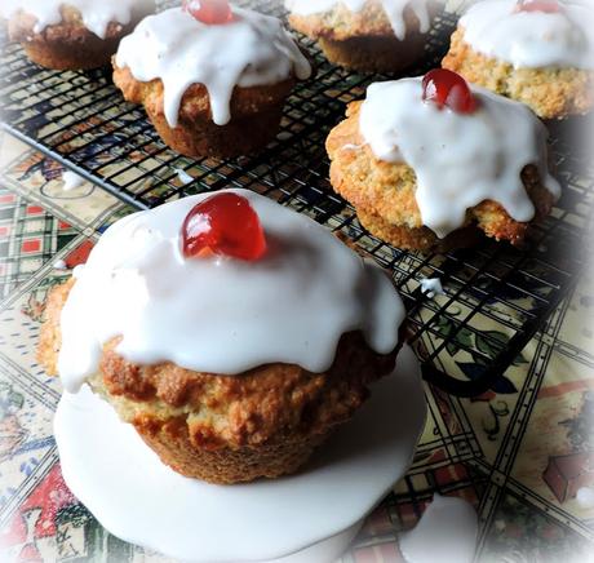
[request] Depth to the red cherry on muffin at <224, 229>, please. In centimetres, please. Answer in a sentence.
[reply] The distance between the lens and the red cherry on muffin at <224, 229> is 24.8 centimetres.
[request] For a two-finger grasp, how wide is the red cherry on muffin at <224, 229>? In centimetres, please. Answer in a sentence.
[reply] Side to side, the width of the red cherry on muffin at <224, 229> is about 1.9 centimetres.
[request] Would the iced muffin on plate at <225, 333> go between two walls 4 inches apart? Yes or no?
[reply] yes
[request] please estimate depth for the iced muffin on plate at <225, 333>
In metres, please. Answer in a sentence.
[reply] Along the camera's viewing axis, the iced muffin on plate at <225, 333> is 0.241 metres out.
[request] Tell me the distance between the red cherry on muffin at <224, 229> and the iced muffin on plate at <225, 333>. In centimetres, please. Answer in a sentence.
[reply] The vector from the red cherry on muffin at <224, 229> to the iced muffin on plate at <225, 333> has a length of 2.5 centimetres.
